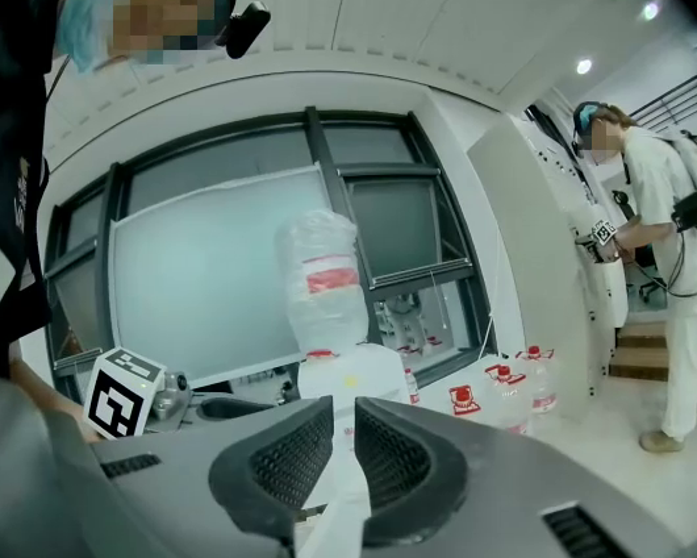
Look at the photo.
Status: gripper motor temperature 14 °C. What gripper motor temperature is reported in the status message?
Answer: 14 °C
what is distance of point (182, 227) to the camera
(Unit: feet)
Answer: 3.7
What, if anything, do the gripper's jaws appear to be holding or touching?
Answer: Nothing clearly visible; the jaws appear open.
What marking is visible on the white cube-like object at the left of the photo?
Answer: It bears a black-and-white square marker pattern.
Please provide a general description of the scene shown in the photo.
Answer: The photo shows a bright indoor room through a wide-angle lens, with dark gripper jaws in the foreground and a dark-framed window behind them. Clear plastic bottles with red caps stand near the window, beside a bulky item wrapped in clear plastic. A person in light clothing and a headset stands on the right, and part of another person in dark clothing is visible on the left.
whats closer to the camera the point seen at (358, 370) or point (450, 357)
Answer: point seen at (358, 370)
